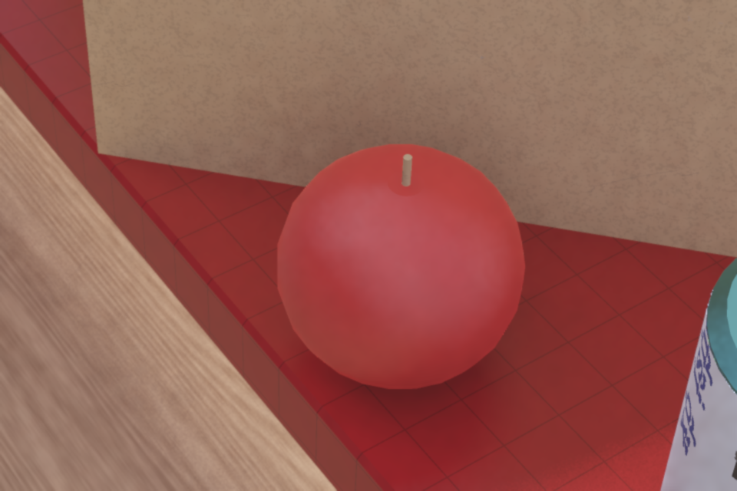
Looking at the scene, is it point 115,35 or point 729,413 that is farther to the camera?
point 115,35

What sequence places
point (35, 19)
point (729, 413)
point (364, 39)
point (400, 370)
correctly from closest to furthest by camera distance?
point (729, 413) < point (400, 370) < point (364, 39) < point (35, 19)

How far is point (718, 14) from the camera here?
0.520 meters

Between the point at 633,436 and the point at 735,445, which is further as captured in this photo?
the point at 633,436

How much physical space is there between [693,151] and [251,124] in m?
0.145

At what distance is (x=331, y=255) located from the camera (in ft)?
1.644

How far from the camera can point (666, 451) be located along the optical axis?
0.529 metres

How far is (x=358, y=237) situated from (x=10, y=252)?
113.2 cm

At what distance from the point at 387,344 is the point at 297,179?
11.6 cm

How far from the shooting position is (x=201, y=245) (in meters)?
0.583

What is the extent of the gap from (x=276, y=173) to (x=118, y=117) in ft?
0.185

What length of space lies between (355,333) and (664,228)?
13.4cm

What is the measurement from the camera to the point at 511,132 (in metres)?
0.568

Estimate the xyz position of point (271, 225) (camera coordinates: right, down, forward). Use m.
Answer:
(-0.032, -0.007, 0.590)

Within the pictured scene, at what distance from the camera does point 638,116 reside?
21.78 inches

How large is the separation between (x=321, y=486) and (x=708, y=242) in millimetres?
867

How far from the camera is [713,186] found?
567 mm

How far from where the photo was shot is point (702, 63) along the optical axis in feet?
1.752

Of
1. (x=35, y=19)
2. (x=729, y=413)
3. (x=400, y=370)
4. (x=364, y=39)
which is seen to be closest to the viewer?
(x=729, y=413)

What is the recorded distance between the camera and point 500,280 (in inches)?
19.99

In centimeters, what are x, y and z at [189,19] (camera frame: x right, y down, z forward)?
(-5.7, -7.2, 56.2)

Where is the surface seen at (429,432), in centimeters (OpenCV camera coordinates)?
(1.8, 5.6, 53.1)
